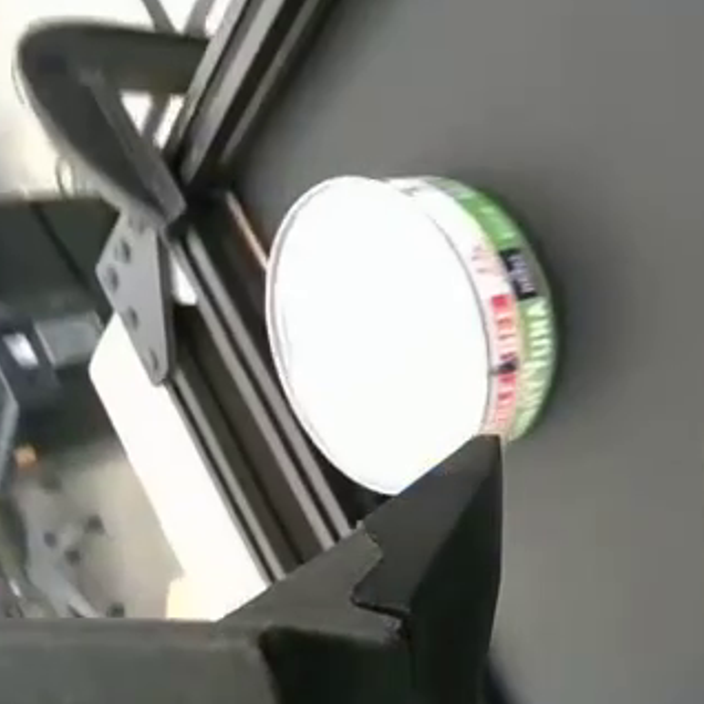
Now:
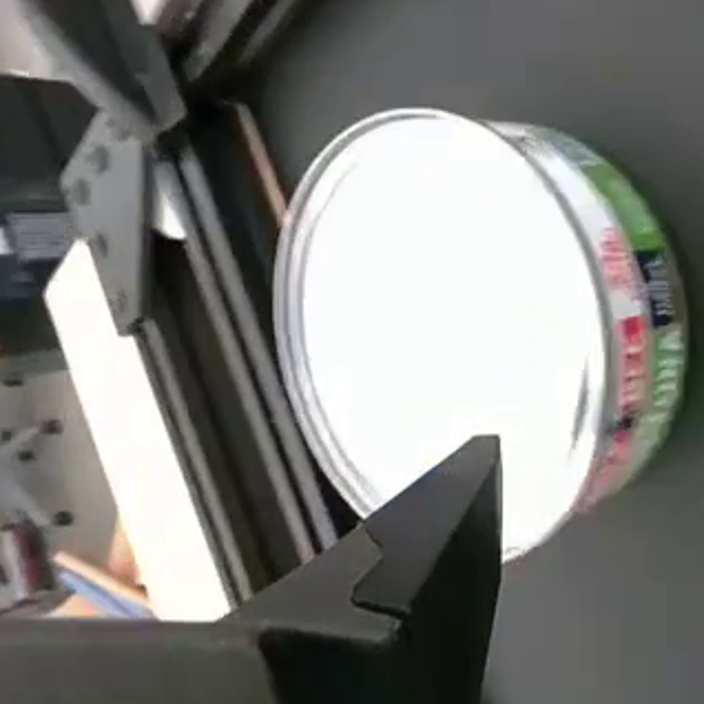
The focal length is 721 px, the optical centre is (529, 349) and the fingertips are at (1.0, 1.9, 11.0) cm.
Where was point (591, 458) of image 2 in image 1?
[483, 394]
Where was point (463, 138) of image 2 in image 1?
[375, 191]
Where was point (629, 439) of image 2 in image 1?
[515, 380]
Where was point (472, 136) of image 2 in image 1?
[379, 192]
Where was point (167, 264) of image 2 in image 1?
[186, 329]
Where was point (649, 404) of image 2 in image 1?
[527, 354]
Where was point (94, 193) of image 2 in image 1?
[122, 278]
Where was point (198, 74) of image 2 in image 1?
[192, 174]
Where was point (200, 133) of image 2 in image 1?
[200, 221]
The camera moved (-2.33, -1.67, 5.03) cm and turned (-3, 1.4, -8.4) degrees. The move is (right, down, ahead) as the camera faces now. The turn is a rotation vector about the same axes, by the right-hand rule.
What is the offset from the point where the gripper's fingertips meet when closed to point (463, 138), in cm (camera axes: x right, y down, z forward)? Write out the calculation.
Match in image 1: (375, 191)
Lens distortion: small
With the camera's turn undone = (375, 191) rotated by (3, -1.4, 8.4) degrees = (382, 127)
Disparity in x = 382 - 463 = -81 px
Pixels from centre = 382 - 529 = -147 px
Depth = (focal length * move right - pixels from centre * move ahead) / disparity = (721 * (-2.33) - (-147) * 5.03) / (-81) = (-1679.93 - (-739.41)) / (-81) = -940.52 / (-81) = 11.6 cm
Right of the camera = (x - centre x) * depth / focal length = (463 - 529) * 11.6 / 721 = -1.1 cm
Down from the camera = (y - centre y) * depth / focal length = (138 - 349) * 11.6 / 721 = -3.4 cm
From the fingertips = (right, down, depth) - fingertips = (-1.1, -3.4, 11.6) - (1.0, 1.9, 11.0) = (-2.1, -5.3, 0.6) cm
Would the fingertips close on that exact spot? no
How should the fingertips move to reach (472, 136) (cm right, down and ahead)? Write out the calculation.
Match in image 1: (379, 192)
Lens distortion: small
With the camera's turn undone = (379, 192) rotated by (3, -1.4, 8.4) degrees = (386, 129)
Disparity in x = 386 - 472 = -86 px
Pixels from centre = 386 - 529 = -143 px
Depth = (focal length * move right - pixels from centre * move ahead) / disparity = (721 * (-2.33) - (-143) * 5.03) / (-86) = (-1679.93 - (-719.29)) / (-86) = -960.64 / (-86) = 11.2 cm
Right of the camera = (x - centre x) * depth / focal length = (472 - 529) * 11.2 / 721 = -0.9 cm
Down from the camera = (y - centre y) * depth / focal length = (136 - 349) * 11.2 / 721 = -3.3 cm
From the fingertips = (right, down, depth) - fingertips = (-0.9, -3.3, 11.2) - (1.0, 1.9, 11.0) = (-1.9, -5.2, 0.2) cm
Would the fingertips close on that exact spot? no
